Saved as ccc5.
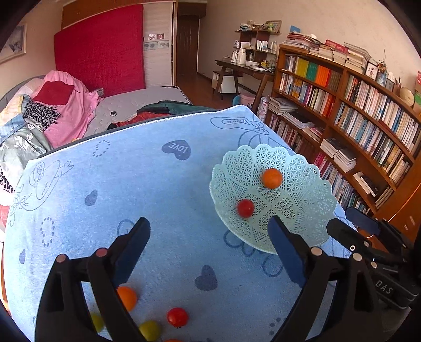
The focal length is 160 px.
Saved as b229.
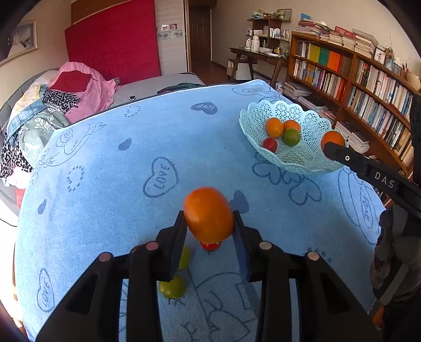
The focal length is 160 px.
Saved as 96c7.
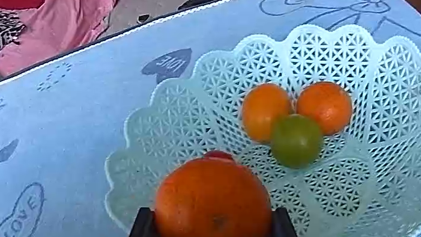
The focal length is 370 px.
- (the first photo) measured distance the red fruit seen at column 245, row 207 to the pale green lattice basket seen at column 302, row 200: 12.4 centimeters
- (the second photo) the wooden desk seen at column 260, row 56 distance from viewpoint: 146.1 centimeters
